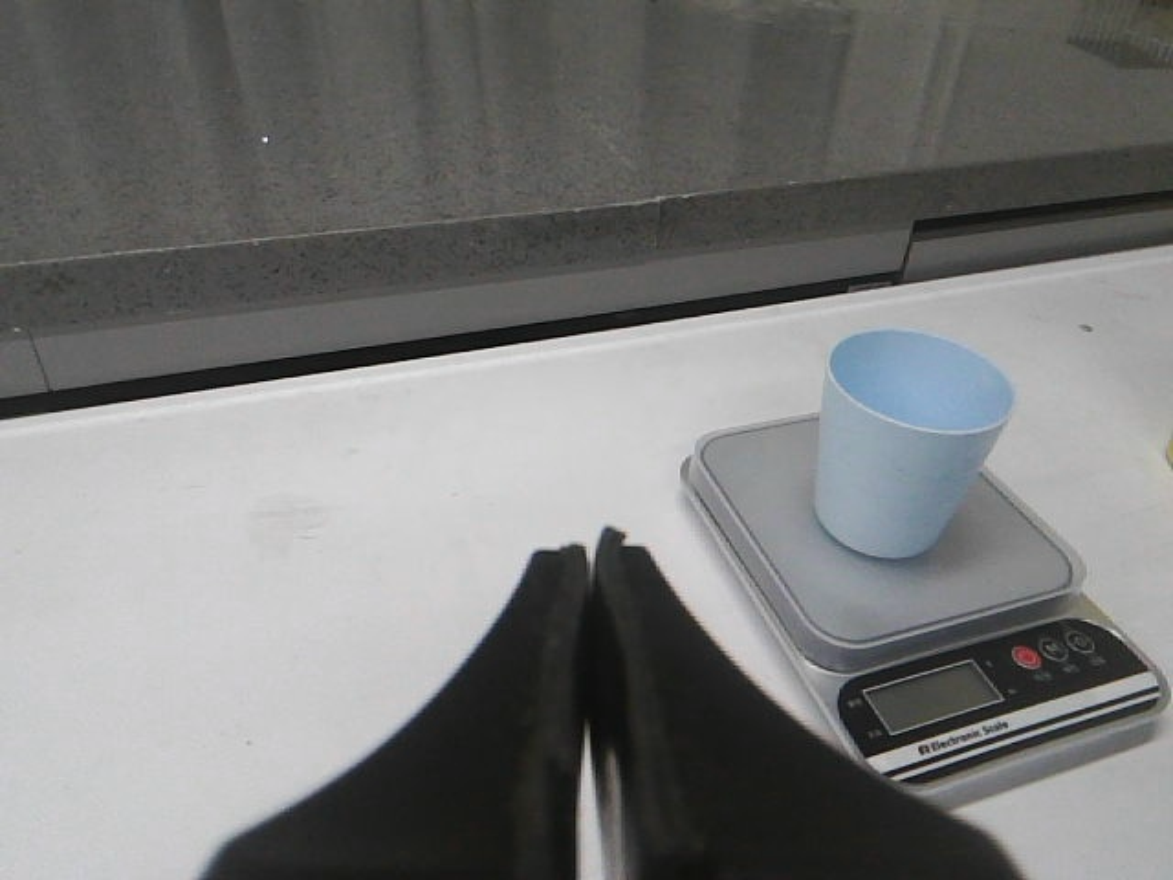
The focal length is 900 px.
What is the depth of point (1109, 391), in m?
0.583
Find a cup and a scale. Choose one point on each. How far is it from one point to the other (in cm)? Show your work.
Cup: at (909, 440), depth ~ 35.4 cm
Scale: at (953, 605), depth ~ 39.0 cm
Difference across the image ~ 7.9 cm
Depth difference = 39.0 - 35.4 = 3.6 cm
Total distance = sqrt(difference across the image**2 + depth difference**2) = sqrt(7.9**2 + 3.6**2) = 8.7 cm
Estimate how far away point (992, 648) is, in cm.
39.0
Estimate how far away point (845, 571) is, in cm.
40.2
